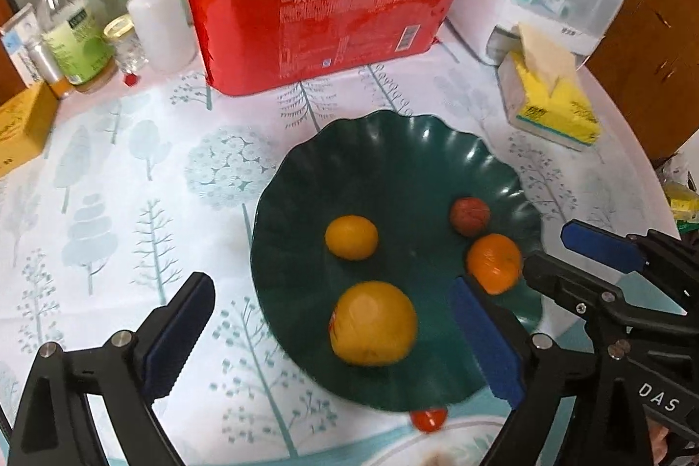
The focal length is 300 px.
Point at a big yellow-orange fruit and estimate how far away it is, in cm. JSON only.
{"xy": [374, 322], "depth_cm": 15.6}
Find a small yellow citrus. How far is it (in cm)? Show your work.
Location: (351, 237)
Edge pixels: (324, 237), (378, 237)
Span in pixels = 378 − 324 = 54 px
True span ≈ 3.7 cm
Depth = focal length × true span ÷ span in pixels = 300 × 3.7 ÷ 54 = 20.6 cm
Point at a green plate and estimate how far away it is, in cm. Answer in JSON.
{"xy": [395, 135], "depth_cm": 26.0}
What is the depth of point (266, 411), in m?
0.169
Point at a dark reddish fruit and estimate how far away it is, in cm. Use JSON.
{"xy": [470, 214], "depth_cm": 21.5}
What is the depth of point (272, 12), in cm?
20.2
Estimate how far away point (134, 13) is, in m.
0.228
